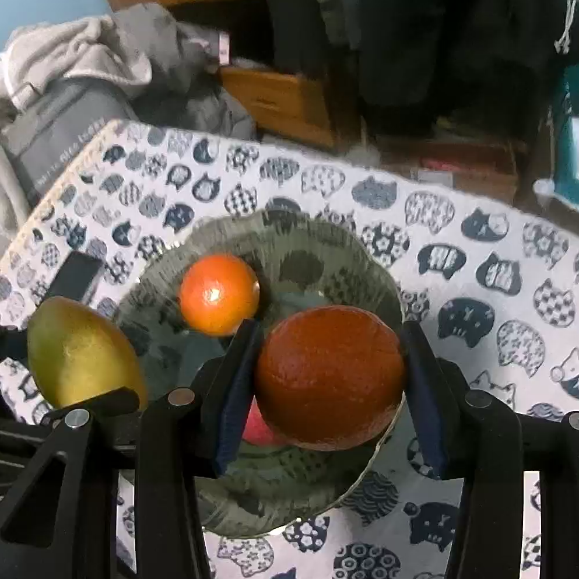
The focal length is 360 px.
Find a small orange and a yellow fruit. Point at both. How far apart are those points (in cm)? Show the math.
Small orange: pixel (219, 293), depth ~ 25.5 cm
Yellow fruit: pixel (80, 356), depth ~ 13.8 cm
Difference in the image plane ~ 4.4 cm
Depth difference = 25.5 - 13.8 = 11.7 cm
Distance = sqrt(difference in the image plane**2 + depth difference**2) = sqrt(4.4**2 + 11.7**2) = 12.5 cm
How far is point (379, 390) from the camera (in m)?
0.090
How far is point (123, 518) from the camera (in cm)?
18.6
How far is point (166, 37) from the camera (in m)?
0.631
